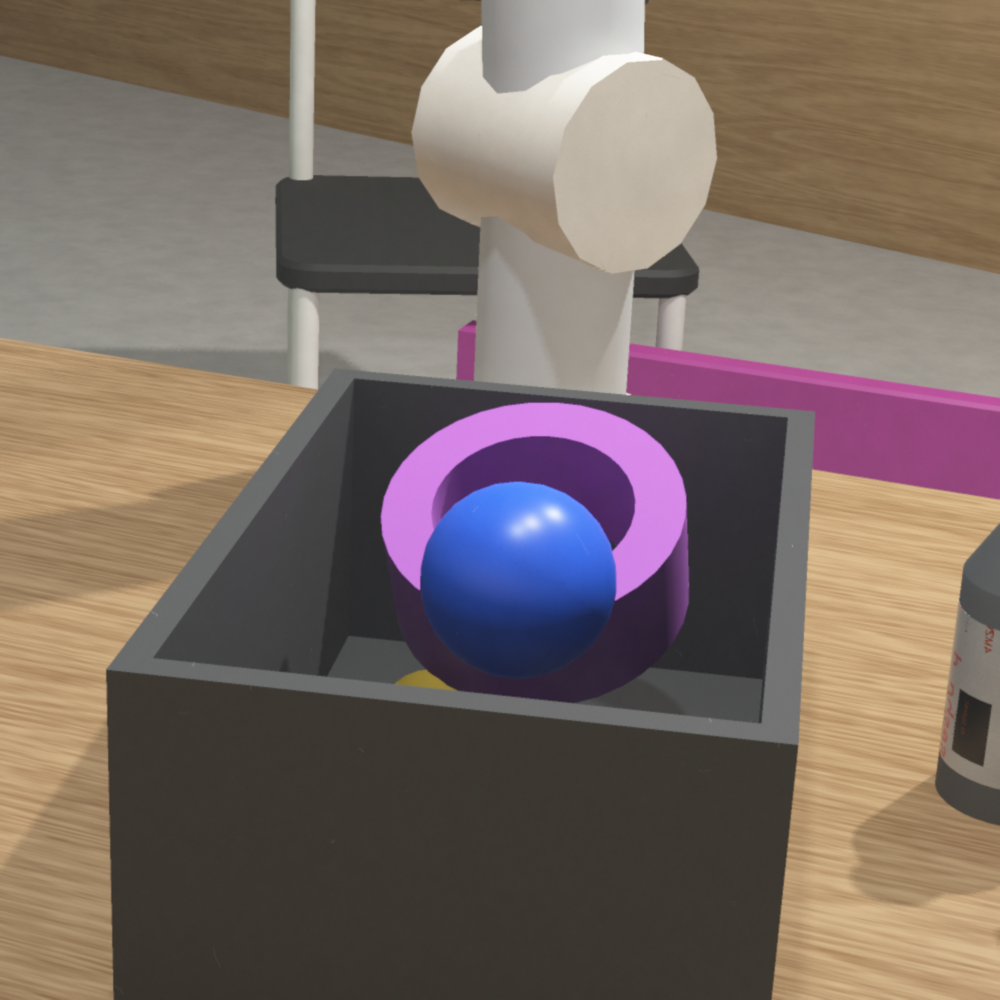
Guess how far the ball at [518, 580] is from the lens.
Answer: 70.0 cm
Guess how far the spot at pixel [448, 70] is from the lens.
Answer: 106.9 cm
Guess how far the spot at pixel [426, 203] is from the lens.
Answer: 245.0 cm
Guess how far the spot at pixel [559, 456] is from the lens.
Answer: 83.4 cm
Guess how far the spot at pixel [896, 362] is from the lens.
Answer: 353.8 cm
